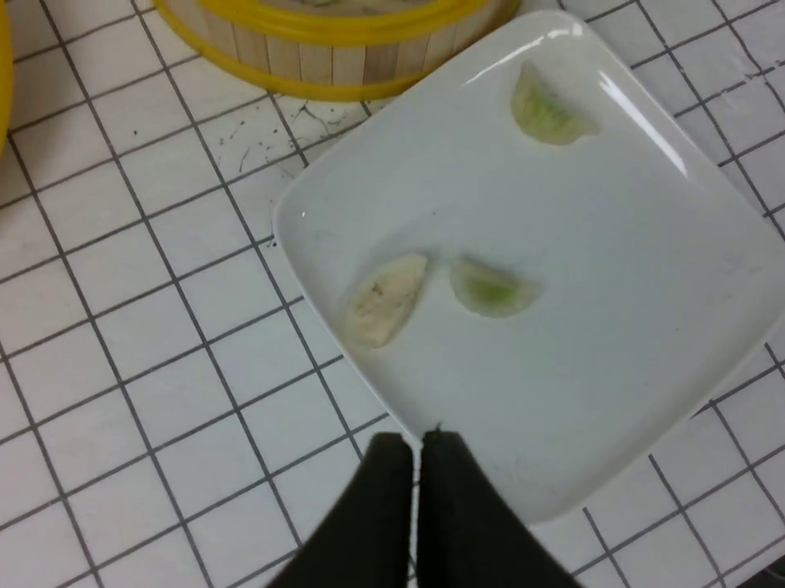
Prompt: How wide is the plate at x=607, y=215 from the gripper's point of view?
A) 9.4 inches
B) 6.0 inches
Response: A

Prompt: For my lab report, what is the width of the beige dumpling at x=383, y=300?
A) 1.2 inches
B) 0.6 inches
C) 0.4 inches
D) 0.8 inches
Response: A

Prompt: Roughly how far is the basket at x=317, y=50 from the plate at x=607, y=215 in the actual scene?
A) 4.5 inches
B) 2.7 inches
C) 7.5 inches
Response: C

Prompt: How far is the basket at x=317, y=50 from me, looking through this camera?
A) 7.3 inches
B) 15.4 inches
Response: B

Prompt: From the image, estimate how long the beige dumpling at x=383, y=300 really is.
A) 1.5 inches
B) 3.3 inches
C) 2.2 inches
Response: C

